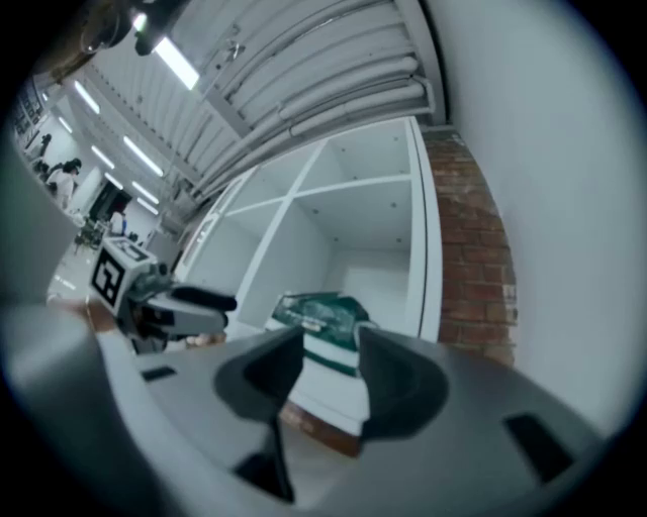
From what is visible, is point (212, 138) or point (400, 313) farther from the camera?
point (212, 138)

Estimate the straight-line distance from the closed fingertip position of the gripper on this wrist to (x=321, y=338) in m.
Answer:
0.092

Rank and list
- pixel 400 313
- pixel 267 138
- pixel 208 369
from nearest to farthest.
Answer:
pixel 208 369, pixel 400 313, pixel 267 138

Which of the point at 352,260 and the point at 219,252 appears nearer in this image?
the point at 352,260

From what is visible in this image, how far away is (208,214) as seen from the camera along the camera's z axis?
27.52 inches

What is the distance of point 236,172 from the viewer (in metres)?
1.611

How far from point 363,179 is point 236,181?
27.45 inches

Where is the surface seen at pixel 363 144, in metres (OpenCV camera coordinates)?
(0.124, -0.367, 0.439)

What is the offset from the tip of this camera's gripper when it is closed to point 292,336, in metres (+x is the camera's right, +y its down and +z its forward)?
(-0.016, 0.004, -0.010)

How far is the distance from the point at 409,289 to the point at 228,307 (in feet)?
0.830

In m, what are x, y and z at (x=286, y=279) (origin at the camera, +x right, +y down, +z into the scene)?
(-0.092, 0.058, 0.346)

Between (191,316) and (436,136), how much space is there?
4.252ft

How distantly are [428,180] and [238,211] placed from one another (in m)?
0.565

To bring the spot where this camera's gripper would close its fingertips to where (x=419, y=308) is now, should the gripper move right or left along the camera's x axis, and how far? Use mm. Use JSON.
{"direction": "right", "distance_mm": 99}

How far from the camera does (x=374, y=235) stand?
387 mm

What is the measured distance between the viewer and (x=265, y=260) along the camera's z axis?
293mm

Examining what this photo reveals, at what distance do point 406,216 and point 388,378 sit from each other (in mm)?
292

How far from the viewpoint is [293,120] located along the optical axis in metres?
1.030

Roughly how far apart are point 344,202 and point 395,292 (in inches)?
10.29

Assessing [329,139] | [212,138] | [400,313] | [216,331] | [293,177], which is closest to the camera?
[216,331]

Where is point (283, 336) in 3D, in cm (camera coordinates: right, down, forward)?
(-2.8, 5.5, 9.2)

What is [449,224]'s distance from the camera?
17.30 inches

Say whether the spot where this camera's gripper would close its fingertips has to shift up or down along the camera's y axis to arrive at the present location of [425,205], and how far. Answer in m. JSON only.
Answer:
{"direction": "up", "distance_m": 0.121}

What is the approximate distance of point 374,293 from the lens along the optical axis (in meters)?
0.398

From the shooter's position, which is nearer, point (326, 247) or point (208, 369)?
point (208, 369)

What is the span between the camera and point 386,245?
0.411 m

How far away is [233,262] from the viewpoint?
61.0 cm
